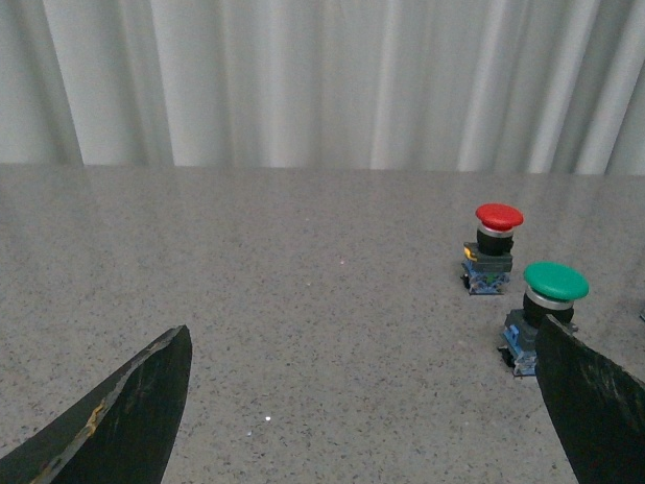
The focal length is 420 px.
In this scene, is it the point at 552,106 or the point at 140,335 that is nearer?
the point at 140,335

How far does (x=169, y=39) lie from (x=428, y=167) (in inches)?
17.13

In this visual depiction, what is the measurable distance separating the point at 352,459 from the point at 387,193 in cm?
41.4

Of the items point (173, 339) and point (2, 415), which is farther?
point (2, 415)

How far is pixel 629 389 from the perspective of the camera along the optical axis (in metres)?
0.075

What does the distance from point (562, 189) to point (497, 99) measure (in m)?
0.165

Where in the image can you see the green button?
(548, 316)

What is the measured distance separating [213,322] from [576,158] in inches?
25.27

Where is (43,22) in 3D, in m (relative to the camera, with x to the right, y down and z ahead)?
(-0.405, -0.318, 0.599)

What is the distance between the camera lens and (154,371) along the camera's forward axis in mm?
79

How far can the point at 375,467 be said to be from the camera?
0.229 meters

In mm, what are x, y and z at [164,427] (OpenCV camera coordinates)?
(-33, 38, 84)

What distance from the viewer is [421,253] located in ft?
1.444

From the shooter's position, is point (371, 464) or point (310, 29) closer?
point (371, 464)

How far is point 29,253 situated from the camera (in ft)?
1.409

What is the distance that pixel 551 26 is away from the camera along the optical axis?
595 mm

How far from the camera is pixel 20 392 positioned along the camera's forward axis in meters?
0.269

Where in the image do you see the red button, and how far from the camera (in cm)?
[495, 247], 35.4 cm

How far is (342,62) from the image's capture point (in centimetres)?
62.1
